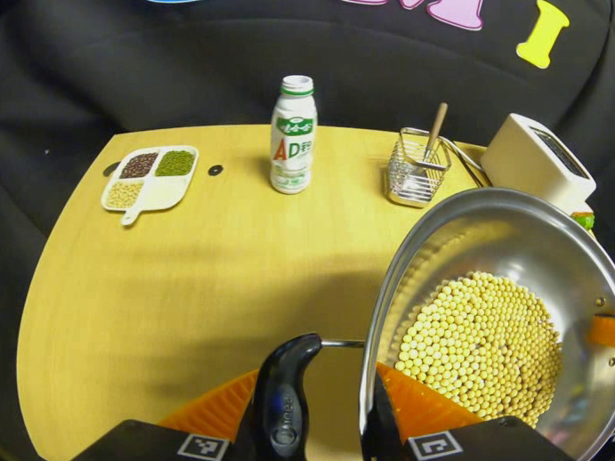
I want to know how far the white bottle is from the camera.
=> 0.345m
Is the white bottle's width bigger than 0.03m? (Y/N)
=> Y
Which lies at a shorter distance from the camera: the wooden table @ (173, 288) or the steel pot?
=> the steel pot
